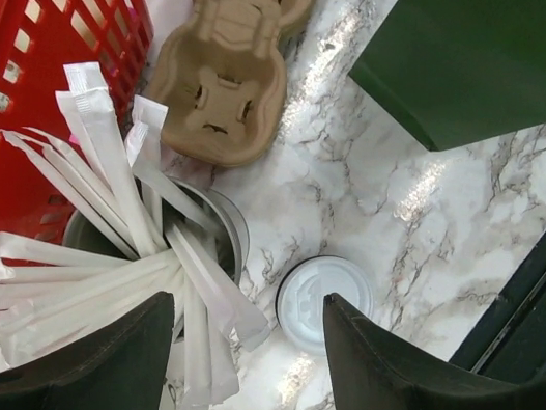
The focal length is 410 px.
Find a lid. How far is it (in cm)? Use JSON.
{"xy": [320, 276], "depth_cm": 37.5}
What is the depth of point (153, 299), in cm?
13.1
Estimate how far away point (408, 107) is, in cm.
34.5
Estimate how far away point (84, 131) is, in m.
0.174
